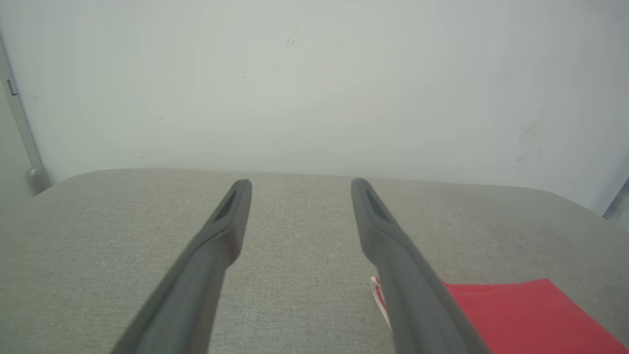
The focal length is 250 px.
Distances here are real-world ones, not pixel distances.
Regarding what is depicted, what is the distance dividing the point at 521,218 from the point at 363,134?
38.9cm

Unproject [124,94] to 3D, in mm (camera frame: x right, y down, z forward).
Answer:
(-456, -198, 589)

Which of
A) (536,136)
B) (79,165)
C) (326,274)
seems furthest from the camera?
(536,136)

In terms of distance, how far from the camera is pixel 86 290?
233mm

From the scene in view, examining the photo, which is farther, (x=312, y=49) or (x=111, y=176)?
(x=312, y=49)

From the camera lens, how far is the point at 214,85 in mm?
601

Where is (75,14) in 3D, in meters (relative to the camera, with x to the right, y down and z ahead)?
(-0.517, -0.352, 0.503)

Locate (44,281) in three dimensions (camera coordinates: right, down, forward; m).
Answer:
(-0.264, 0.103, 0.234)

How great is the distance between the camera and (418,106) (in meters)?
0.675

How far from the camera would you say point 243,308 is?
236 millimetres

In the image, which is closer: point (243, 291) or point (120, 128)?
point (243, 291)

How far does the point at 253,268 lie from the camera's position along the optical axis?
0.908 ft

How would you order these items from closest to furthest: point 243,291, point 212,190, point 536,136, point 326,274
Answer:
point 243,291 → point 326,274 → point 212,190 → point 536,136

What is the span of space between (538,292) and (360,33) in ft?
1.886

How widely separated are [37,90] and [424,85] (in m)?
0.956

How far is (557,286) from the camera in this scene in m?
0.303

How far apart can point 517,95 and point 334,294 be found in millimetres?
777

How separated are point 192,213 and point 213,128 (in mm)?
357

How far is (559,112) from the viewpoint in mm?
728

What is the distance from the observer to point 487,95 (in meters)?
0.683

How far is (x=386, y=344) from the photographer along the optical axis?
225 millimetres

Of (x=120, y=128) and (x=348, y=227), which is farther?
(x=120, y=128)
